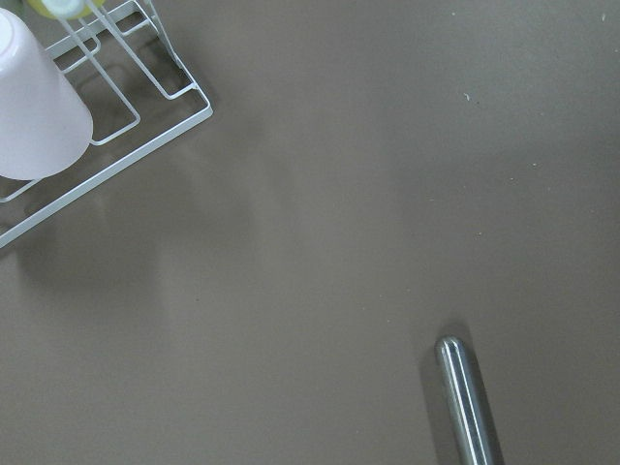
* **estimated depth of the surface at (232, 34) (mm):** 414
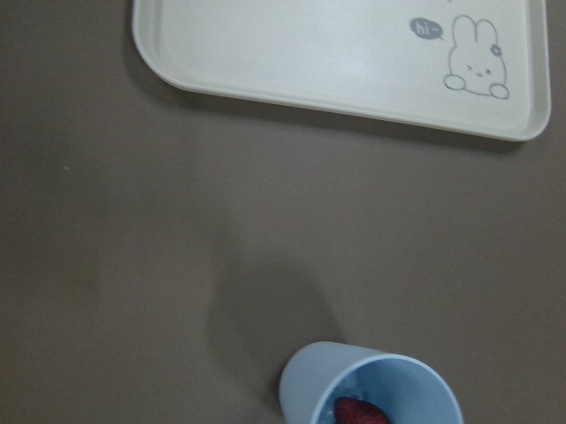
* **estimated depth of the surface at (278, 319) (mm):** 254
